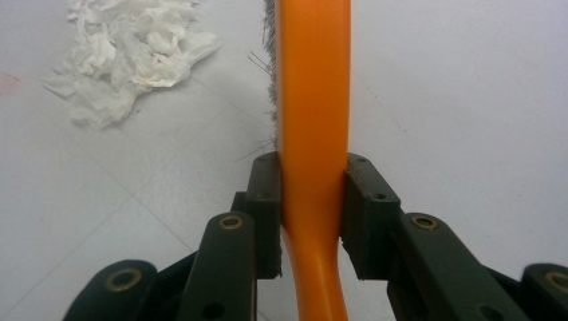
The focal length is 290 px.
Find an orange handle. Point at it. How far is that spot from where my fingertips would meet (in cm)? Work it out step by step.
Where the fingertips would meet: at (306, 177), depth: about 11.2 cm
Orange handle: at (312, 20), depth: about 8.4 cm
Ahead = object depth - fingertip depth = 8.4 - 11.2 = -2.8 cm
Right of the fingertips: about 0.0 cm
Down from the fingertips: about -4.7 cm
Straight-line distance = sqrt(ahead^2 + right^2 + down^2) = sqrt((-2.8)^2 + 0.0^2 + (-4.7)^2) = 5.5 cm
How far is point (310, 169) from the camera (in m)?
0.092
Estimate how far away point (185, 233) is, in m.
0.170
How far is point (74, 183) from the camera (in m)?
0.186
